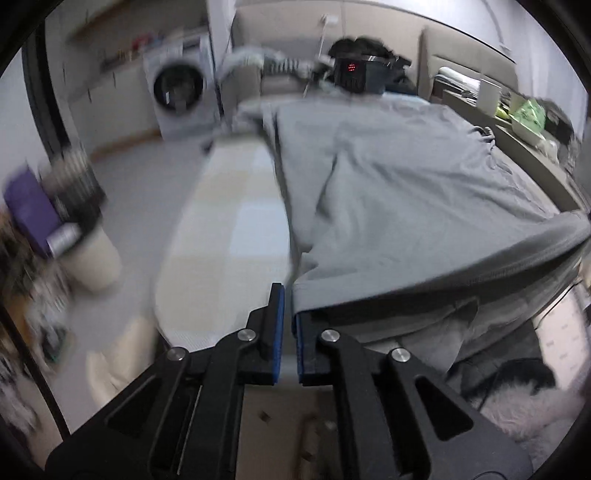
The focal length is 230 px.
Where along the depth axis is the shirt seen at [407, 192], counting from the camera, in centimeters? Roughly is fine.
24 centimeters
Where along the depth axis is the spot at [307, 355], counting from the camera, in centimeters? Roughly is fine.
8 centimeters
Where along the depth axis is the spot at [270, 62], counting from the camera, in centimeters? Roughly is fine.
142 centimeters
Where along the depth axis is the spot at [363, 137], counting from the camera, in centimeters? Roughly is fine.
35 centimeters
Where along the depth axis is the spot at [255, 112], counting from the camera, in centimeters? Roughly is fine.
40 centimeters
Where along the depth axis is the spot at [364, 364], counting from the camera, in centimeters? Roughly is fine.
6 centimeters
